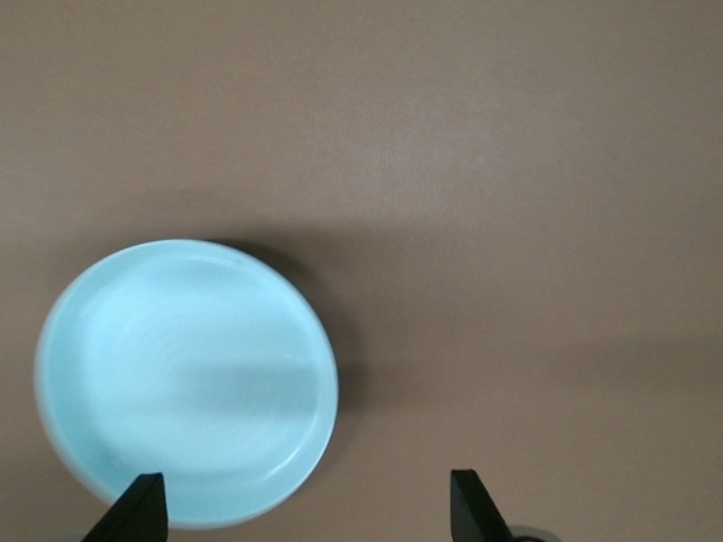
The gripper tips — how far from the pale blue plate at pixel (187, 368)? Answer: About 17.0 centimetres from the pale blue plate.
